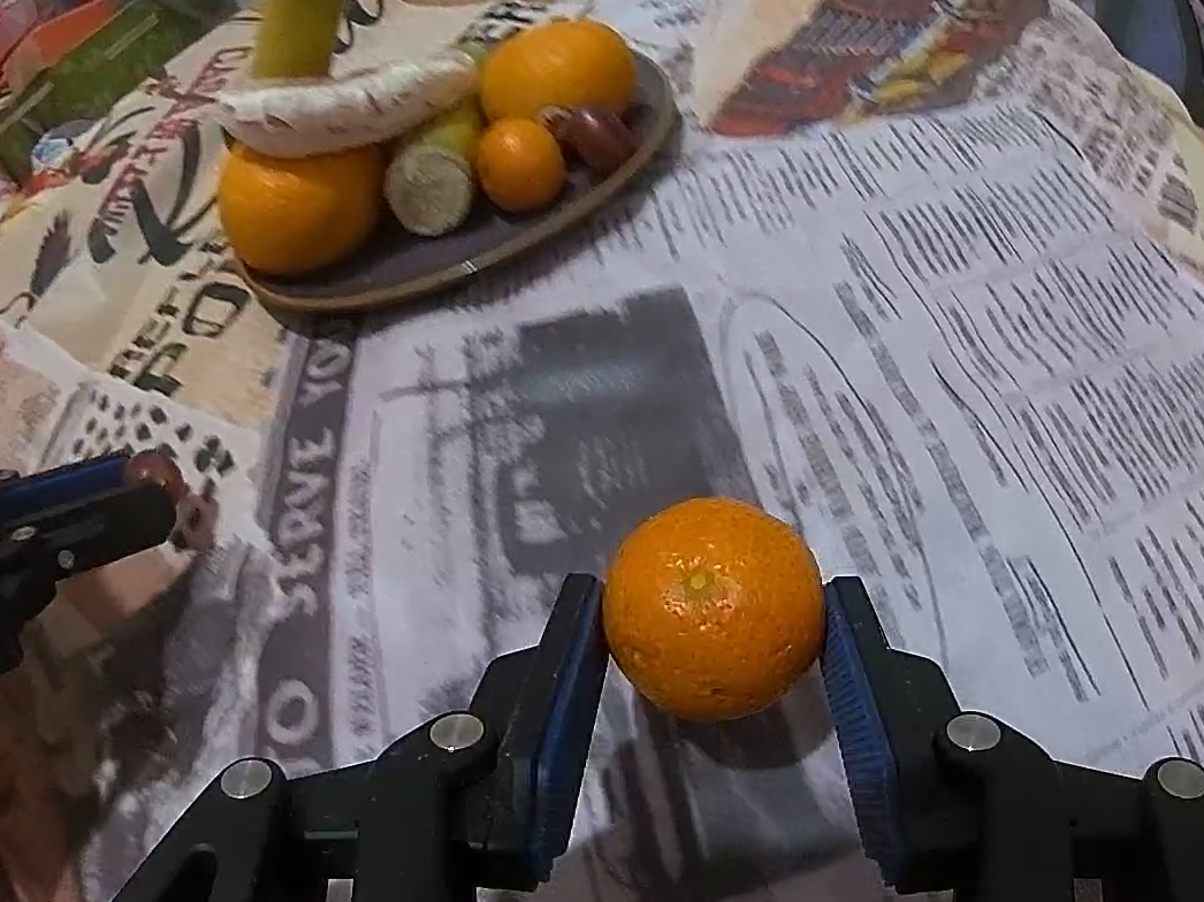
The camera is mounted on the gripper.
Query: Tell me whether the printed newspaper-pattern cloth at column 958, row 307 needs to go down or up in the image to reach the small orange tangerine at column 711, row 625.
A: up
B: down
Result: B
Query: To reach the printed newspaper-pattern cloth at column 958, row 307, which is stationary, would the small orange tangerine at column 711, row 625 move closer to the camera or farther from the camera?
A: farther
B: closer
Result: A
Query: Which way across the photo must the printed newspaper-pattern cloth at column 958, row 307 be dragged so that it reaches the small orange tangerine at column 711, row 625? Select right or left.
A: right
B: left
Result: B
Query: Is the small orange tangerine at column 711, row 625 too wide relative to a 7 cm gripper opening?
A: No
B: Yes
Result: A
